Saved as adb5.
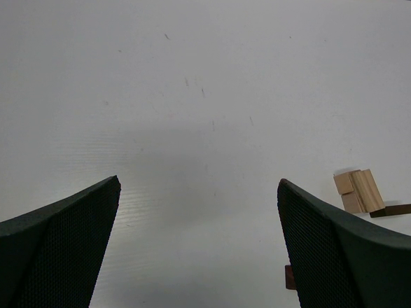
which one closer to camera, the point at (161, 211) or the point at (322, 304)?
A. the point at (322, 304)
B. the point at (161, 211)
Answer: A.
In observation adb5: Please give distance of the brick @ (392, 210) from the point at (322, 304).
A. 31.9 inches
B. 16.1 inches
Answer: B.
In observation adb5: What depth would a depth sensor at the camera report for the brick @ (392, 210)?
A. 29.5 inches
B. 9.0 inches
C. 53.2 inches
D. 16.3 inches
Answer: D.
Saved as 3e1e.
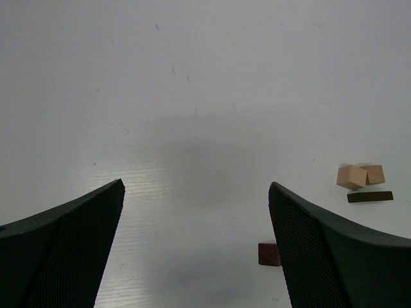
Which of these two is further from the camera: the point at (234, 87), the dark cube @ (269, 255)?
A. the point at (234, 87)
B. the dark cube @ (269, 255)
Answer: A.
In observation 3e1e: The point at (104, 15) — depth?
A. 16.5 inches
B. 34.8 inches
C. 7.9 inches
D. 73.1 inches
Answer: A.
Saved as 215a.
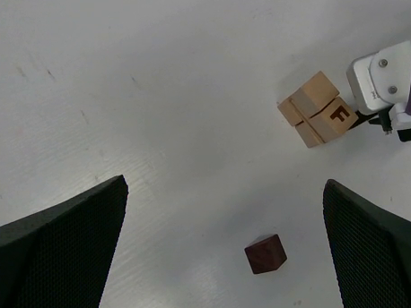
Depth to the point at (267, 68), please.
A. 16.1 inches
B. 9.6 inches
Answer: A.
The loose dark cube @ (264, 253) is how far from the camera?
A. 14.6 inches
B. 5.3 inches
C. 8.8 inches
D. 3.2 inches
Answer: A.
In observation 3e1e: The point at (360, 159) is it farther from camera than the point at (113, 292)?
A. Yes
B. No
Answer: A.
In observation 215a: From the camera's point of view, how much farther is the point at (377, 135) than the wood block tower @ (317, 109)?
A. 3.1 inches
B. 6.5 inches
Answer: A.
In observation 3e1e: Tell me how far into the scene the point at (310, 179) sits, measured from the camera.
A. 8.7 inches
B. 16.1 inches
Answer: B.
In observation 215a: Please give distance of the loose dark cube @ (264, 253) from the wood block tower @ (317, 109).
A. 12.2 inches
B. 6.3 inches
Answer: B.
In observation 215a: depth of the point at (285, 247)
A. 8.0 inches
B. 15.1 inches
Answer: B.
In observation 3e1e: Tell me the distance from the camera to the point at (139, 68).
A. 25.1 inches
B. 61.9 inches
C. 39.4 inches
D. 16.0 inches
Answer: D.
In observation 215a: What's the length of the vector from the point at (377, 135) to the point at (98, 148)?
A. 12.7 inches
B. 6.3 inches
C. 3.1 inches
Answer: A.
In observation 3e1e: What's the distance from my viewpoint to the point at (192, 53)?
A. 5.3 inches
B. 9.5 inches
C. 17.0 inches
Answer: C.
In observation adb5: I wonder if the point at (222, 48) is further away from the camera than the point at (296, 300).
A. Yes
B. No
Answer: A.
